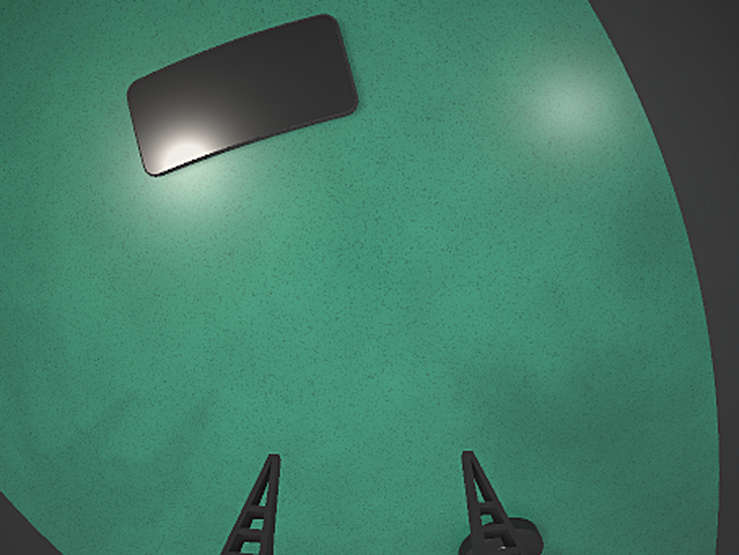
### The point at (513, 223) is how far from the camera, in mm? Answer in a sentence.
In this image, the depth of the point at (513, 223) is roughly 288 mm.

### Find the distance between the point at (726, 419) and the camera. Measure in mm. Answer in a sentence.
The photo places the point at (726, 419) at a depth of 1098 mm.

### Estimate the camera's range to the point at (686, 367). Measure in mm. Answer in a sentence.
Looking through the camera, the point at (686, 367) is about 325 mm away.

### Estimate the distance from the camera to the phone at pixel (241, 93). Measure in mm. Answer in a sentence.
Seen from the camera, the phone at pixel (241, 93) lies at a depth of 252 mm.

### how far away is the point at (622, 54) from the camera in this shot
Measure in mm. Answer in a sentence.
Seen from the camera, the point at (622, 54) lies at a depth of 819 mm.

### Checking: how far is the point at (116, 531) from my camera right now, in mm? Answer in a sentence.
Relative to the camera, the point at (116, 531) sits at a depth of 348 mm.

